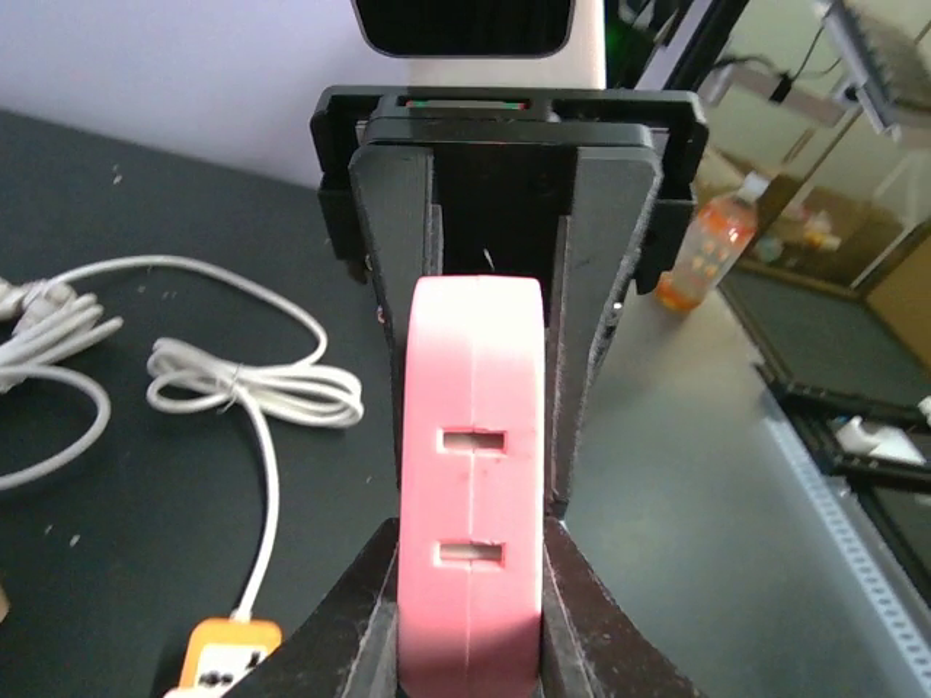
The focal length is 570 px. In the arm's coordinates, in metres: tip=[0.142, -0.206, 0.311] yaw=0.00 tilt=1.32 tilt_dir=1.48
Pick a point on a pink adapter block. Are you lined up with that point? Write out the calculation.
Pink adapter block: at (470, 556)
Where the gripper would land, going straight down: below the image
Error right in the image ≈ -0.009 m
Error up in the image ≈ -0.017 m (as if seen from straight overhead; perspective puts the point's pixel above the landing spot)
Image right, in the arm's axes = (cos(yaw), sin(yaw)) = (cos(0.00), sin(0.00)) = (1.000, 0.000)
Image up, in the arm's axes = (-sin(yaw), cos(yaw)) = (0.000, 1.000)
Move = error right · image right + error up · image up = -0.009 · (1.000, 0.000) + (-0.017) · (0.000, 1.000) = (-0.009, -0.017) m
Goal = tip + move = (0.142, -0.206) + (-0.009, -0.017) = (0.133, -0.223) m
Length of the move = √((-0.009)² + (-0.017)²) = 0.019 m
Lined up (within 0.02 m)? 0.019 < 0.02, so yes
